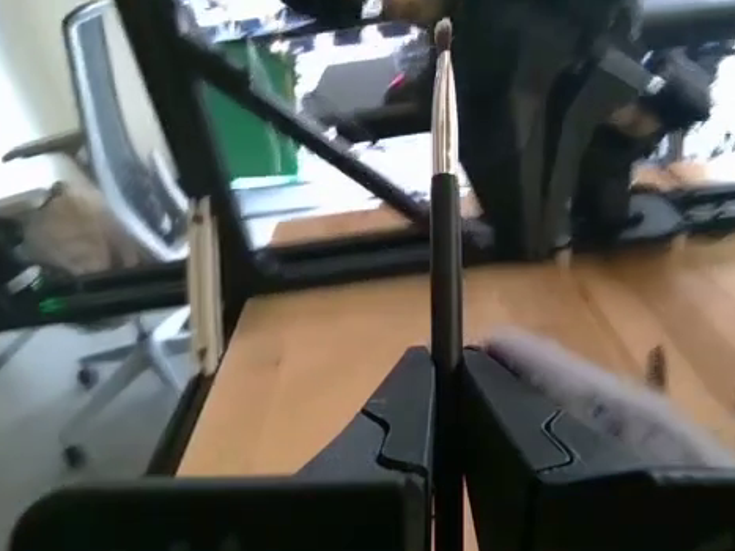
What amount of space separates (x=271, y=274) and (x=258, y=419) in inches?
6.75

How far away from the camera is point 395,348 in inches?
15.75

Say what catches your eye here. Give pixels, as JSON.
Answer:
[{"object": "dark handle", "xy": [443, 312]}]

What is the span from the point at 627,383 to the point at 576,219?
0.648ft

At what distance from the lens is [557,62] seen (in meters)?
0.170

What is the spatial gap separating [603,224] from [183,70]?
0.381 m

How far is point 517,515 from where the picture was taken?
62mm

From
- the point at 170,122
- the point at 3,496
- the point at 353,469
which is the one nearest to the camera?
the point at 353,469

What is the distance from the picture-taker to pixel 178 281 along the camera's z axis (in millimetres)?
524

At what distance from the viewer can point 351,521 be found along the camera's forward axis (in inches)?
1.35

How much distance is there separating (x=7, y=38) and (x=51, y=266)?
7.622 feet

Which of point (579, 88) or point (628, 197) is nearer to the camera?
point (579, 88)

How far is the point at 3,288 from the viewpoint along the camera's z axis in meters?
0.514

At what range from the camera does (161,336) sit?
165.4cm

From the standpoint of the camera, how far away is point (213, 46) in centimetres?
39.5

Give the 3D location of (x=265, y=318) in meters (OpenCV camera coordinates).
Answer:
(-0.092, 0.040, 0.471)

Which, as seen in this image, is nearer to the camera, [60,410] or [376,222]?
[376,222]

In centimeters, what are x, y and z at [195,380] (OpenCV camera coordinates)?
(-13.5, 8.3, 41.3)
